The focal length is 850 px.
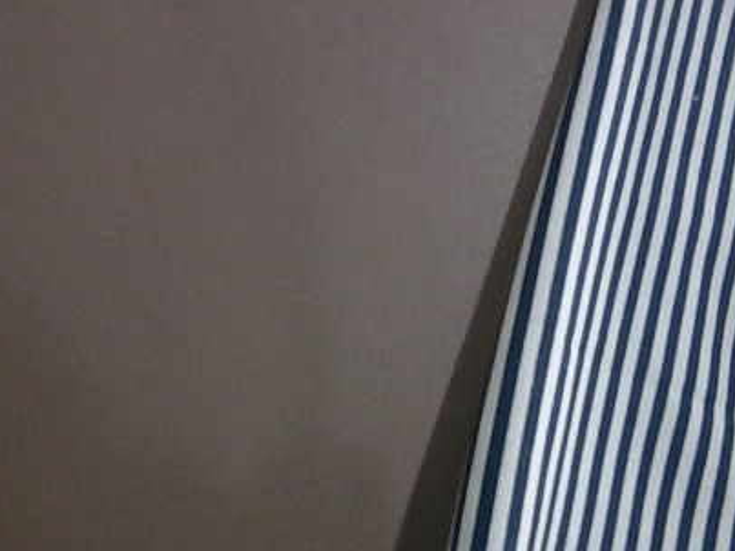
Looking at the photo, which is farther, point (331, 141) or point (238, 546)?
point (331, 141)

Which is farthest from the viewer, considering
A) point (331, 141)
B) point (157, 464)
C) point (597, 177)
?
point (597, 177)

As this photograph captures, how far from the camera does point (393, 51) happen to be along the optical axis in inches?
7.47

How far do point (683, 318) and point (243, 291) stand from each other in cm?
11.6

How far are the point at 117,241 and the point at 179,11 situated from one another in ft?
0.161

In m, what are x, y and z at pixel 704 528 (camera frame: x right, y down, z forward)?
(0.085, 0.063, 0.205)

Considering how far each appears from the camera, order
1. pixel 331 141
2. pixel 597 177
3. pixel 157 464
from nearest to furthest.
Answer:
pixel 157 464 < pixel 331 141 < pixel 597 177

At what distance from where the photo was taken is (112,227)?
166 mm

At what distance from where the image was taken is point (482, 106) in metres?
0.193

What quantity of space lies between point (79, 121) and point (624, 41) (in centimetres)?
13.0

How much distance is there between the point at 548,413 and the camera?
7.55 inches

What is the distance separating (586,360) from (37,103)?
0.131 metres

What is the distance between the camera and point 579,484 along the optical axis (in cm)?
19.4

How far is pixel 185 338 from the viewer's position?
0.165 metres

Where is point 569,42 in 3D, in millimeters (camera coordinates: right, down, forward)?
(48, -55, 204)

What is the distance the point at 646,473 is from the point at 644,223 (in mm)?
63

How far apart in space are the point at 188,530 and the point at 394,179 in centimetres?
8.3

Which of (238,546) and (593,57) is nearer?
(238,546)

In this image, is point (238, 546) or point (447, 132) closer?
point (238, 546)

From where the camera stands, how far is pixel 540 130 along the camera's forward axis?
198 mm

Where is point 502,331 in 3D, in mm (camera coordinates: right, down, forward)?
(30, 12, 186)

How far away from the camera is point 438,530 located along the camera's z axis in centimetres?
17.1

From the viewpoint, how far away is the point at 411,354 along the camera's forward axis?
0.177 metres
